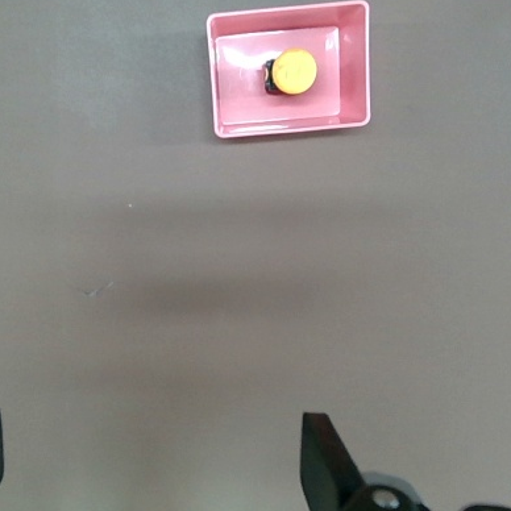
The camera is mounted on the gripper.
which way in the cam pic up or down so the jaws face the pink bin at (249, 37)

Up

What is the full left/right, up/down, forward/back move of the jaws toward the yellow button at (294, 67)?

Right: 4.2 in, then up: 7.0 in, then forward: 12.1 in

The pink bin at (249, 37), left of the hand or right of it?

Right

